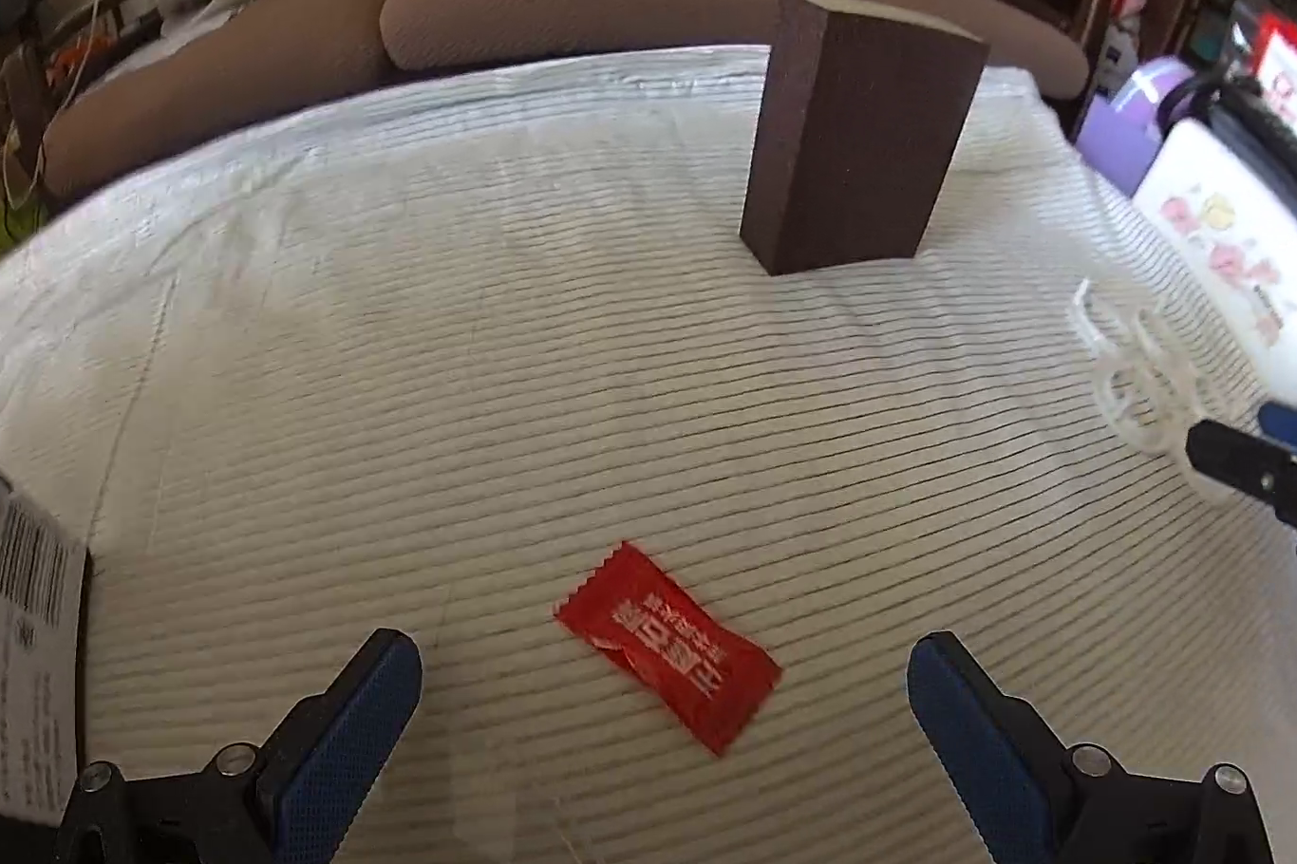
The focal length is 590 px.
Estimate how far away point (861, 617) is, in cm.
12.5
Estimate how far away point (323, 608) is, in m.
0.115
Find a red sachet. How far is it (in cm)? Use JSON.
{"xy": [712, 678], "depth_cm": 11.6}
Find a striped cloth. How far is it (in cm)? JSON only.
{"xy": [390, 357], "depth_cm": 15.4}
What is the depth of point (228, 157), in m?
0.208
